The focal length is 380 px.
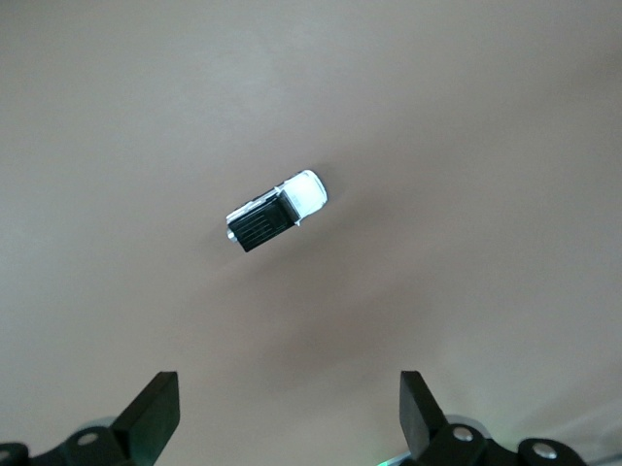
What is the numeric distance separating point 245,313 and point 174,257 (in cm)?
12.5

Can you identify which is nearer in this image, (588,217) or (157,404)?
(157,404)

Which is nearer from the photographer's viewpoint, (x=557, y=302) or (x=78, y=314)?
(x=78, y=314)

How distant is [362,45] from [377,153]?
0.426ft

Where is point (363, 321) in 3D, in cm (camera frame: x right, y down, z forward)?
(7.4, 12.5, 55.6)

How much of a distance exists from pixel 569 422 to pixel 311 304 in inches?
19.94

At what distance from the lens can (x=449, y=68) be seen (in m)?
0.459

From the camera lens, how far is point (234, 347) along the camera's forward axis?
0.554m

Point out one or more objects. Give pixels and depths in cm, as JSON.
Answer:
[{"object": "jeep", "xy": [276, 212], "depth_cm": 45.8}]

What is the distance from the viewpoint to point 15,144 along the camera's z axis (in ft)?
1.476

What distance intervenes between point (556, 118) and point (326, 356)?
17.96 inches

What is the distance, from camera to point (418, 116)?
1.556 feet

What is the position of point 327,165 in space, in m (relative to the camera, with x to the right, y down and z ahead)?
(0.017, -0.092, 0.485)

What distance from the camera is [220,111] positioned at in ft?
1.495

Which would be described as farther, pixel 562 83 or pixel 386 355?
pixel 386 355

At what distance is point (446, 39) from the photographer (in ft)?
1.474

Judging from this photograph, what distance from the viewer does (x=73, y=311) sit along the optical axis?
51.9 cm

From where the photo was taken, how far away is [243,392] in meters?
0.578
